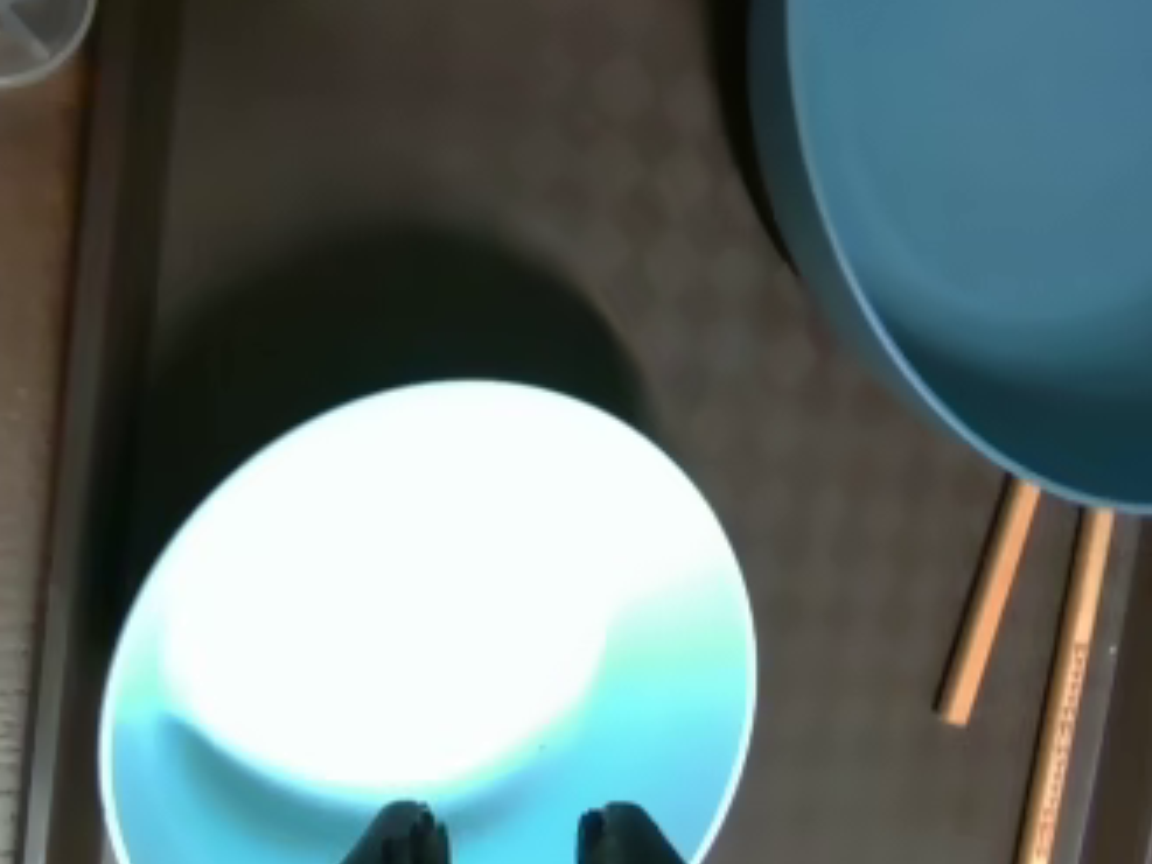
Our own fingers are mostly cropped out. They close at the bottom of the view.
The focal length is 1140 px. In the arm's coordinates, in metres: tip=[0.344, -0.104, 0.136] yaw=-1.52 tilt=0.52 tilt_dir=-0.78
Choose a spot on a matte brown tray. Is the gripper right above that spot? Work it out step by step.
Matte brown tray: pixel (418, 190)
Where the gripper would land: (222, 557)
Offset right in the image ≈ 0.042 m
Offset up in the image ≈ 0.073 m
Image right, in the arm's axes = (cos(yaw), sin(yaw)) = (cos(-1.52), sin(-1.52)) = (0.051, -0.999)
Image up, in the arm's axes = (-sin(yaw), cos(yaw)) = (0.999, 0.051)
Move = offset right × image right + offset up × image up = 0.042 × (0.051, -0.999) + 0.073 × (0.999, 0.051) = (0.075, -0.038) m
Target = tip + move = (0.344, -0.104) + (0.075, -0.038) = (0.419, -0.142) m
Length of the move = √(0.075² + (-0.038)²) = 0.084 m
Lined up (within 0.02 m)? 0.084 ≥ 0.02, so no
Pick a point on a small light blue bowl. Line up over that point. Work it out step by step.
Small light blue bowl: pixel (460, 470)
Where the gripper would land: (222, 557)
Offset right in the image ≈ 0.048 m
Offset up in the image ≈ 0.016 m
Image right, in the arm's axes = (cos(yaw), sin(yaw)) = (cos(-1.52), sin(-1.52)) = (0.051, -0.999)
Image up, in the arm's axes = (-sin(yaw), cos(yaw)) = (0.999, 0.051)
Move = offset right × image right + offset up × image up = 0.048 × (0.051, -0.999) + 0.016 × (0.999, 0.051) = (0.018, -0.047) m
Target = tip + move = (0.344, -0.104) + (0.018, -0.047) = (0.362, -0.151) m
Length of the move = √(0.018² + (-0.047)²) = 0.050 m
Lined up before the move (within 0.02 m)? 0.050 ≥ 0.02, so no
